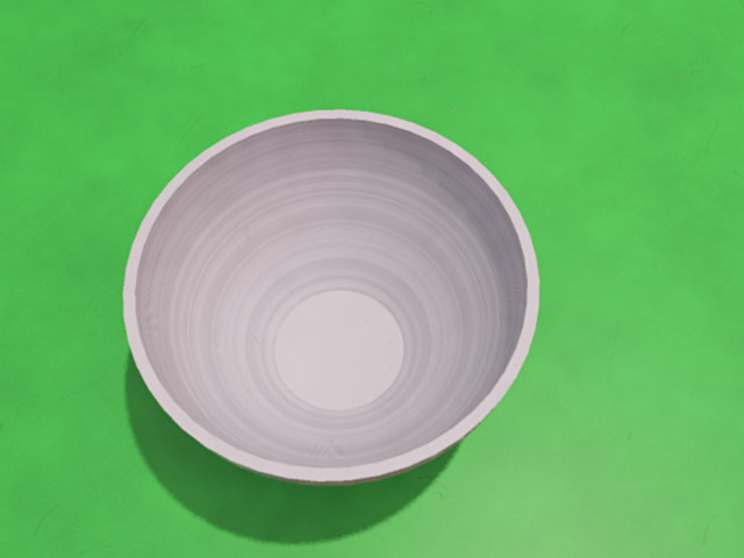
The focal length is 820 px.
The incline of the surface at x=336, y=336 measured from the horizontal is 0°.
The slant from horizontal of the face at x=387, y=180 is 65°.
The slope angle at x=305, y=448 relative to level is 52°.
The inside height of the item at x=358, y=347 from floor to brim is 6.0 cm.
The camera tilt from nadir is 27°.
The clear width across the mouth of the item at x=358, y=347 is 12.1 cm.
